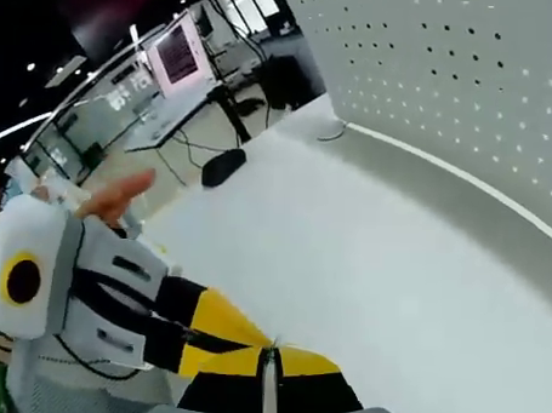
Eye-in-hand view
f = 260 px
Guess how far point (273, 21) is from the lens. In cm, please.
From the viewpoint of this photo, point (273, 21) is 223.1 cm away.
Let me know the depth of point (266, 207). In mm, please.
Looking through the camera, point (266, 207) is about 365 mm away.
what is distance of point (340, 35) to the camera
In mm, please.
Looking through the camera, point (340, 35) is about 281 mm away.
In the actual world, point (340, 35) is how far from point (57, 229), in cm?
A straight line from point (340, 35) to point (57, 229) would be 36.2 cm long.
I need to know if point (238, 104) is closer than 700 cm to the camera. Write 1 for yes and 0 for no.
1
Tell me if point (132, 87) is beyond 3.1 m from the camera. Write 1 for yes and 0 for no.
1
